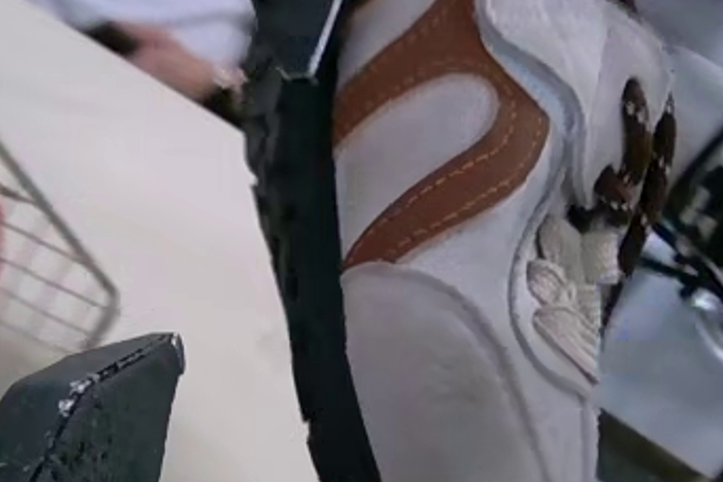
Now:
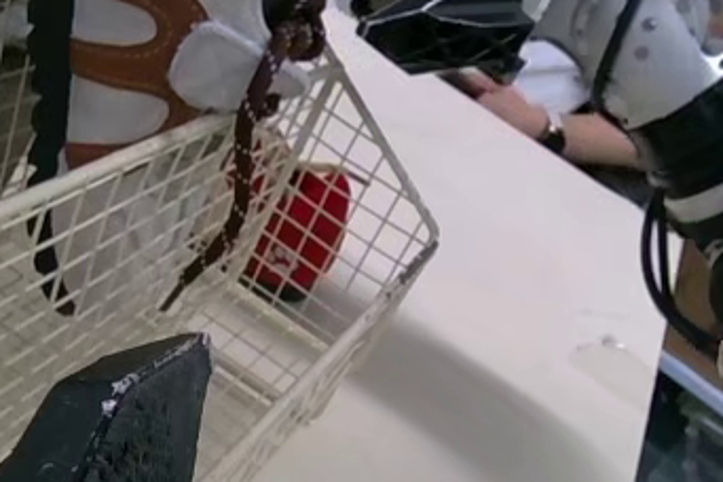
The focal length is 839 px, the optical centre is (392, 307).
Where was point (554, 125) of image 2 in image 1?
[225, 82]
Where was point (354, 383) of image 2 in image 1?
hidden
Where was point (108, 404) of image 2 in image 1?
on the gripper
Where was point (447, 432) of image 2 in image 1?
hidden
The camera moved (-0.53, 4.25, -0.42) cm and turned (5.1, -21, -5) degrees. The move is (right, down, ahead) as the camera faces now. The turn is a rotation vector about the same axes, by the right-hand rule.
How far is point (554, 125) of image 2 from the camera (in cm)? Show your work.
Match in image 1: (225, 82)
Lens distortion: small
Corrected for the turn = (225, 82) rotated by (-5.1, 21, 5) degrees = (553, 161)
Parallax in y = 161 − 125 = 36 px
Pixels from centre = 161 − 307 = -146 px
Depth = (focal length × move down − pixels from centre × move ahead) / parallax = (839 × 4.25 − (-146) × (-0.42)) / 36 = (3565.75 − 61.32) / 36 = 3504.43 / 36 = 97.3 cm
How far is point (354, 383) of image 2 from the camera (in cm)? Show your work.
Match in image 1: hidden, so can't triangulate
Depth ≈ 40.3 cm
